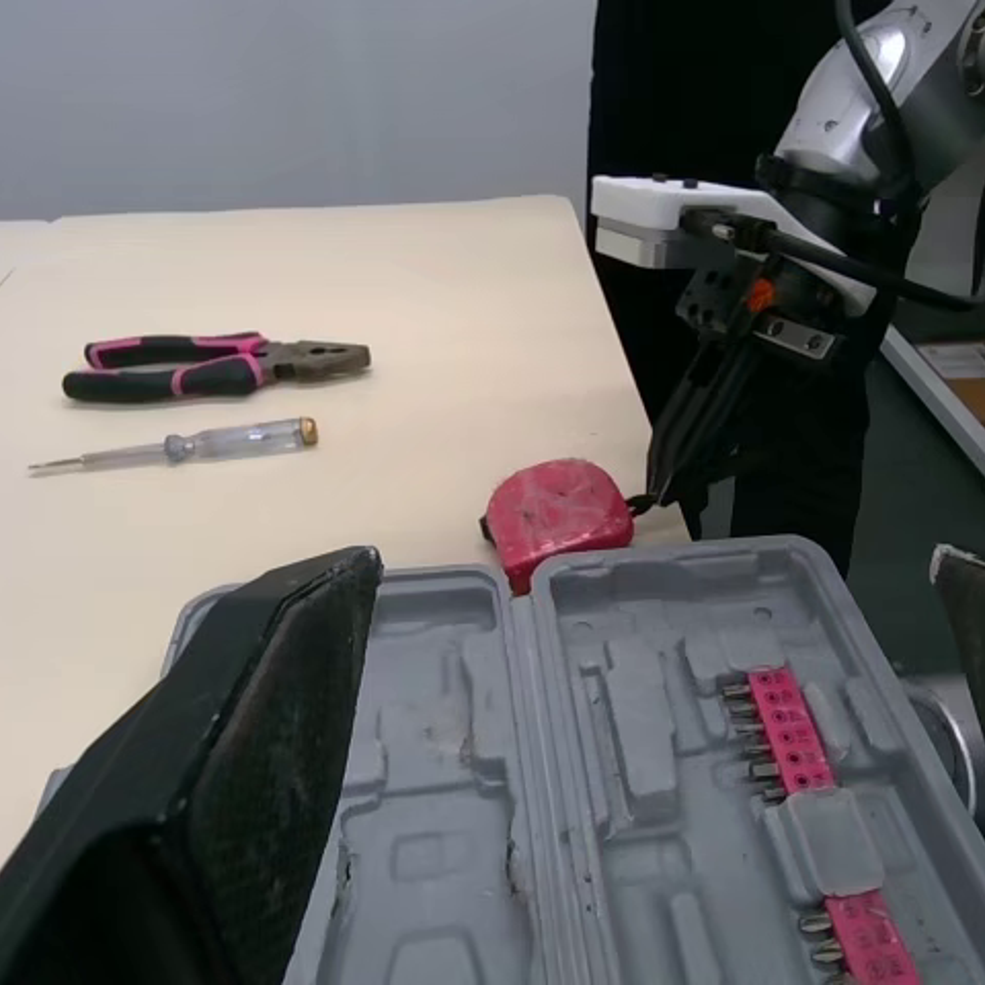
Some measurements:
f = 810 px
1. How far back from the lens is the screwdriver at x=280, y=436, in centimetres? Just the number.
39.2
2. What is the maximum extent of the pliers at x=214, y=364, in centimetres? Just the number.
15.2
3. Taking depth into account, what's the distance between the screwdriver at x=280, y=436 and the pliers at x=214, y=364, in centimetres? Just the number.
6.9
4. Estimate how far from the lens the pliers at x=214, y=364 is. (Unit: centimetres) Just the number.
42.3
